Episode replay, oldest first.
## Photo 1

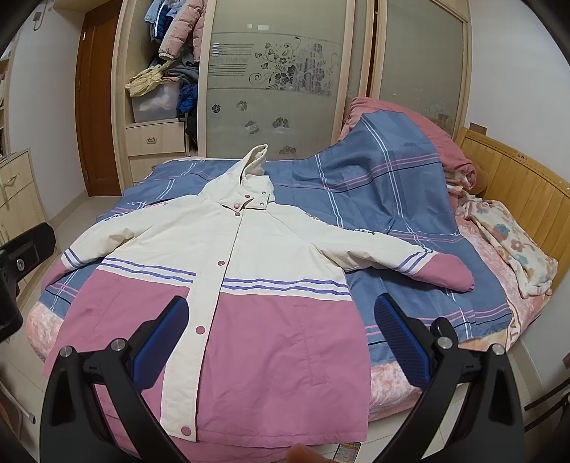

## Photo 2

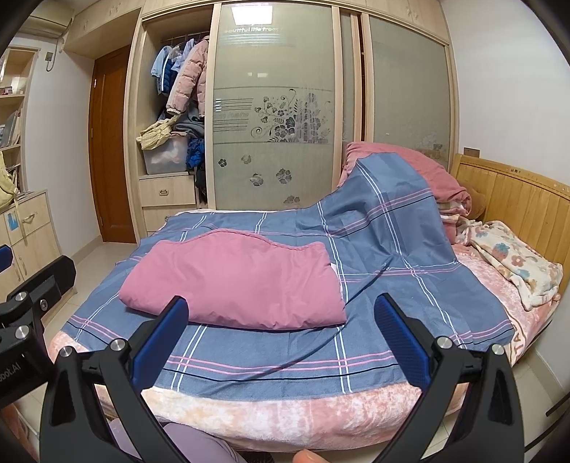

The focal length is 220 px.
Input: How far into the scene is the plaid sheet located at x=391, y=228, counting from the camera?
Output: 83.0 cm or so.
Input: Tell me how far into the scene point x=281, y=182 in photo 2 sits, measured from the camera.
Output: Its depth is about 135.0 cm.
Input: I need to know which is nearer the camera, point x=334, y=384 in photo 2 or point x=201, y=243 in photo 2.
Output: Point x=334, y=384 in photo 2, it seems.
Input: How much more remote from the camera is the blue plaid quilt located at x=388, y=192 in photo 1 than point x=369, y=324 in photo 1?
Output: Estimated 40.8 cm.
